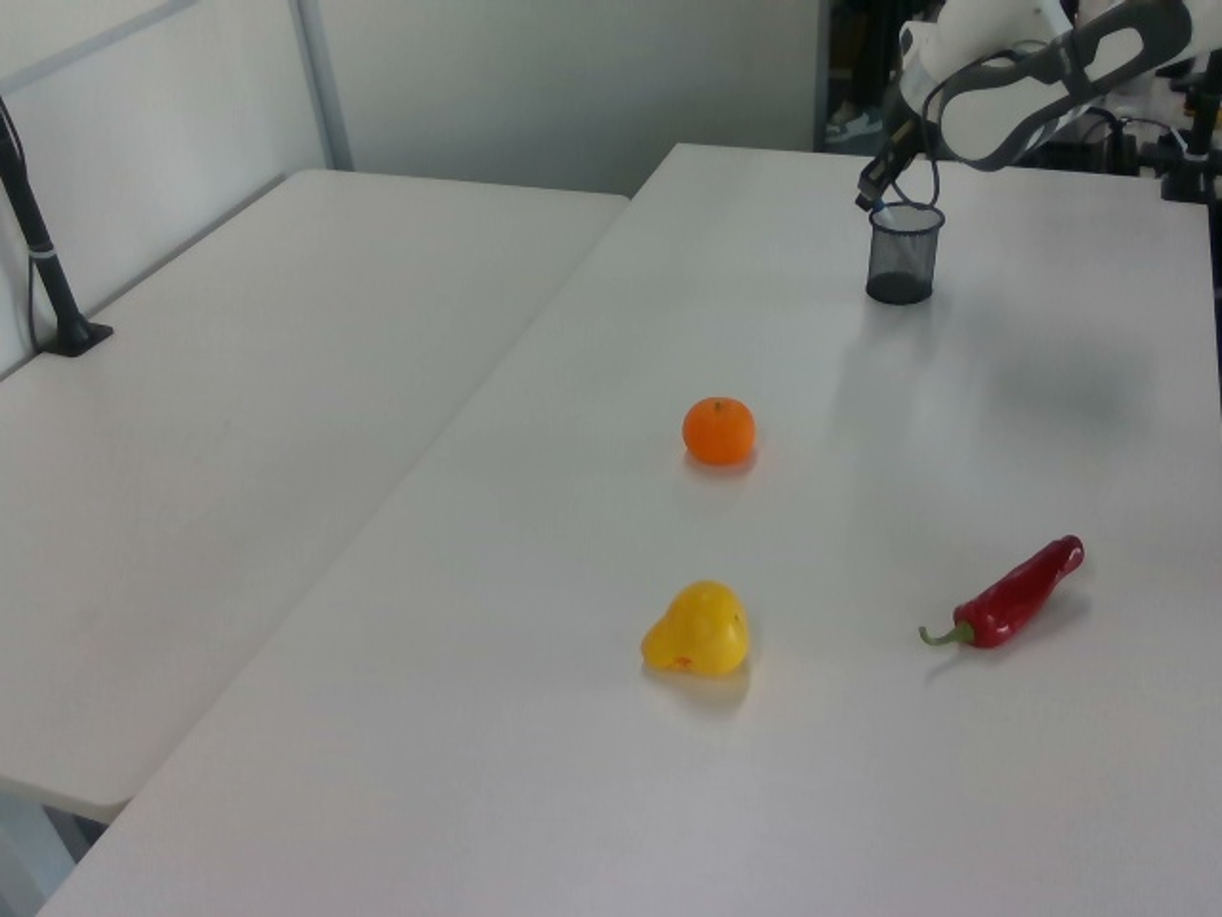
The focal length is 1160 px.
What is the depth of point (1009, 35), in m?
1.151
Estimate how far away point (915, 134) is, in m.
1.291
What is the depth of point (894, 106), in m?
1.300
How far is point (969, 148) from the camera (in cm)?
112.8
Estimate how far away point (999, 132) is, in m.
1.101
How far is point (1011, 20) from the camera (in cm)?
113.6
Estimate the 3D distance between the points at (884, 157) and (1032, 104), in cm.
27.4
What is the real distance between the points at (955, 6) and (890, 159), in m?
0.202
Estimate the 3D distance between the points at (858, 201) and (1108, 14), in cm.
44.7
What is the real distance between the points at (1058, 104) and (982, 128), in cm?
7.4
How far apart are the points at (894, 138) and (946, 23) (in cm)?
15.5
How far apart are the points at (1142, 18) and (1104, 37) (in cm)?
3.4
